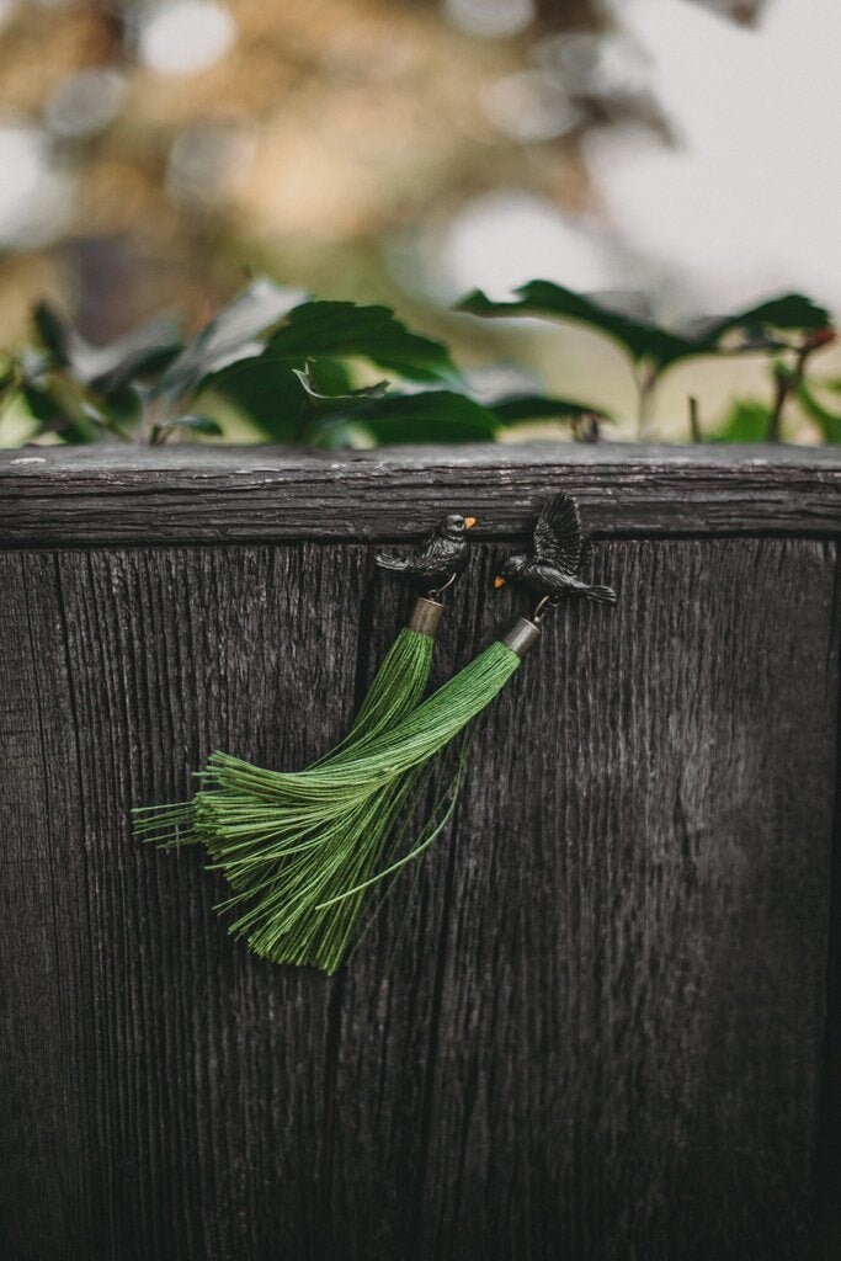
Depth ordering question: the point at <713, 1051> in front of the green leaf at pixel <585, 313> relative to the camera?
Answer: Yes.
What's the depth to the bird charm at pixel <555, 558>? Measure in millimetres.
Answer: 219 millimetres.
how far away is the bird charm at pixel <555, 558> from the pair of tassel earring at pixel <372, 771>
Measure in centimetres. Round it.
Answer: 6 centimetres.
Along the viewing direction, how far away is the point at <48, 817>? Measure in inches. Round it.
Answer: 9 inches.
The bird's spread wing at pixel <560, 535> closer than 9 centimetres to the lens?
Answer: No.
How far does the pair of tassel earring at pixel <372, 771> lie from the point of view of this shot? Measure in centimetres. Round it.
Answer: 21 centimetres.
